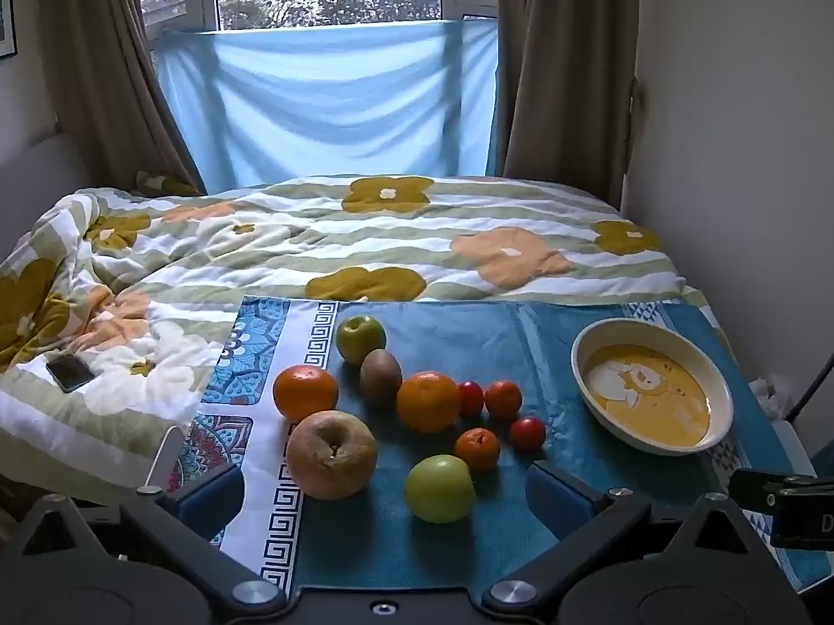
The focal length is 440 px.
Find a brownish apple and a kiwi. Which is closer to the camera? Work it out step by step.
Brownish apple: at (331, 448), depth ≈ 33.0 cm
Kiwi: at (380, 374), depth ≈ 41.4 cm
Compare the depths: 33.0 < 41.4
Closer to the camera: brownish apple
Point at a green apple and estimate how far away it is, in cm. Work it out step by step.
Position in the image: (361, 335)
Opposite edges: (338, 351), (380, 323)
Size in pixels = √((380 - 338)² + (351 - 323)²) = 50 px
Physical size ≈ 5.2 cm
Depth = focal length · physical size / size in pixels = 440 · 5.2 / 50 = 45.8 cm
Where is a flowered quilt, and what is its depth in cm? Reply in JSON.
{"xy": [135, 284], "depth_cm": 100.6}
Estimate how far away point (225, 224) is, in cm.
115.5
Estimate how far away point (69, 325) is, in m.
0.838
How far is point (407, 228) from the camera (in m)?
1.124
